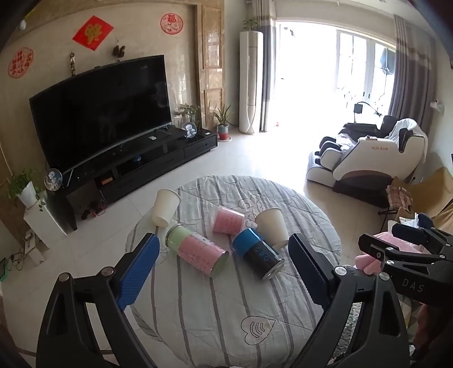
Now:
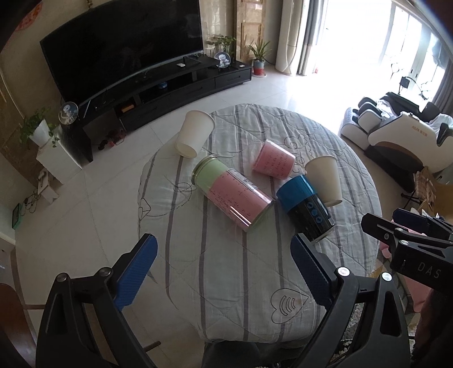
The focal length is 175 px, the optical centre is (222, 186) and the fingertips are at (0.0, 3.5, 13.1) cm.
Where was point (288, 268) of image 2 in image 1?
[251, 300]
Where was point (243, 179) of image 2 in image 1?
[202, 239]
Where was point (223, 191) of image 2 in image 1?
[188, 249]
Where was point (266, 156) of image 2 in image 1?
[220, 219]
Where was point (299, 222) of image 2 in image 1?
[251, 263]
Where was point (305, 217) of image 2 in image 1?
[254, 259]
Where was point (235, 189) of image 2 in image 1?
[196, 246]
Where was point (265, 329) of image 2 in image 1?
[242, 350]
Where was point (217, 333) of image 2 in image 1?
[201, 358]
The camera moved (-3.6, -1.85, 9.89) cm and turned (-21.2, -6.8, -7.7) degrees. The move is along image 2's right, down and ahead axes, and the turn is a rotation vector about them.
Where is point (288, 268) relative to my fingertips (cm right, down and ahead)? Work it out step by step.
Same point in image 1: (251, 300)
Lens distortion: too large to triangulate
Estimated depth ≈ 25.1 cm
Right of the camera ≈ 10.8 cm
Down from the camera ≈ 13.6 cm
Offset = (right, down, depth) - fingertips = (10.8, 13.6, 25.1) - (0.0, 3.5, 13.1) = (10.8, 10.1, 12.0) cm
Between the fingers? no
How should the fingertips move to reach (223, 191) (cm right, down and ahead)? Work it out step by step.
Same point in image 1: (188, 249)
Lens distortion: too large to triangulate
Estimated depth ≈ 26.4 cm
Right of the camera = (x - centre x) · depth / focal length = (223 - 222) · 26.4 / 175 = 0.2 cm
Down from the camera = (y - centre y) · depth / focal length = (191 - 186) · 26.4 / 175 = 0.8 cm
Offset = (right, down, depth) - fingertips = (0.2, 0.8, 26.4) - (0.0, 3.5, 13.1) = (0.2, -2.7, 13.3) cm
Between the fingers? no
